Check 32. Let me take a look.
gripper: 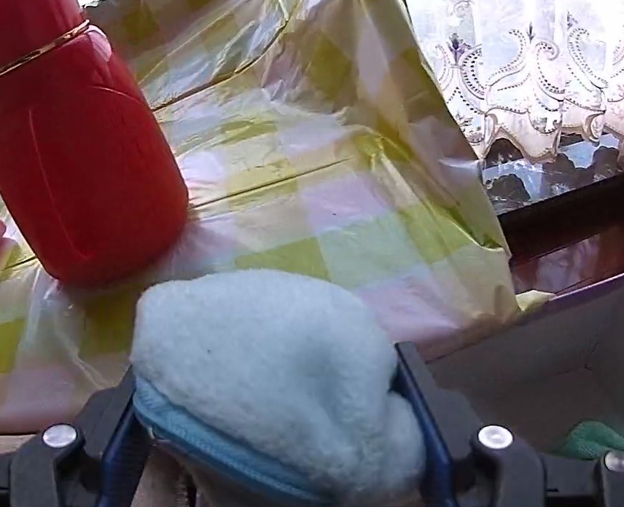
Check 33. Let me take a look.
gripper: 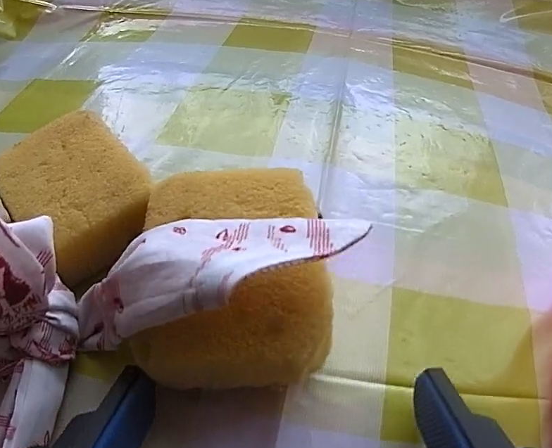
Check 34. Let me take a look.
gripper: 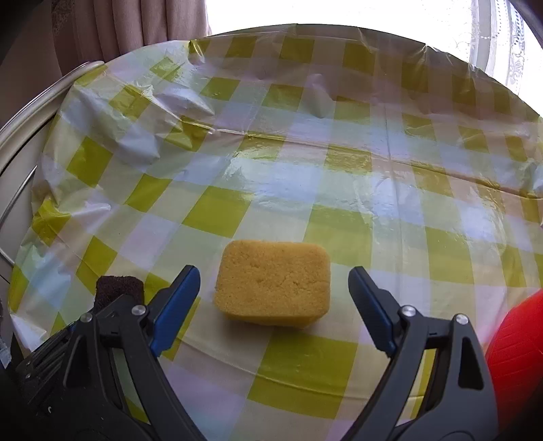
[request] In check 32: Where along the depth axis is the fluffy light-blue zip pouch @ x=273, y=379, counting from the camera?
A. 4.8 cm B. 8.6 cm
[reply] B.
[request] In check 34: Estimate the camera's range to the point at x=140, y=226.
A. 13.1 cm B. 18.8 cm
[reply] B.
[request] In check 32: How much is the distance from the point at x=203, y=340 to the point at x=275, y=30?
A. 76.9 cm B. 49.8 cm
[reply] B.
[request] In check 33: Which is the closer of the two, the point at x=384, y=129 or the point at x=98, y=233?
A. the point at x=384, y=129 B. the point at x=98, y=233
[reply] B.
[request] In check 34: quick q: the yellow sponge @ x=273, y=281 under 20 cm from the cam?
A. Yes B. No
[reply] A.
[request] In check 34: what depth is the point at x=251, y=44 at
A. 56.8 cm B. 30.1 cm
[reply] B.
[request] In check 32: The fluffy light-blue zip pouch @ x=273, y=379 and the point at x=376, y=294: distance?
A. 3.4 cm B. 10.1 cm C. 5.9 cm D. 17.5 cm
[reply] D.
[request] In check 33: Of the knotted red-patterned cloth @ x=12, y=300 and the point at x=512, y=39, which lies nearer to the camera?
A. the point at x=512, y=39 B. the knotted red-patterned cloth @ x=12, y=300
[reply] B.
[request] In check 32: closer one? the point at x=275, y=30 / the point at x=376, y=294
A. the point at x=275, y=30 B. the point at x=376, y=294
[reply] B.
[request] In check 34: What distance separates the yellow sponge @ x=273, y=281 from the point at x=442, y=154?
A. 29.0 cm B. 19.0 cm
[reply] A.
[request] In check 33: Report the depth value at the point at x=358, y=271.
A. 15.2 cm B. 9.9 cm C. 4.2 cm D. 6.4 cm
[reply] A.
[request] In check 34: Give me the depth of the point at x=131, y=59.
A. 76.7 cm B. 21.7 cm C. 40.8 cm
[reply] B.
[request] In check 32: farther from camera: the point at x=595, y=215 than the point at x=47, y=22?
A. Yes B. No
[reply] A.
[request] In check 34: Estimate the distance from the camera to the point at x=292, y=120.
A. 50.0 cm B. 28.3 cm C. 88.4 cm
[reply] B.
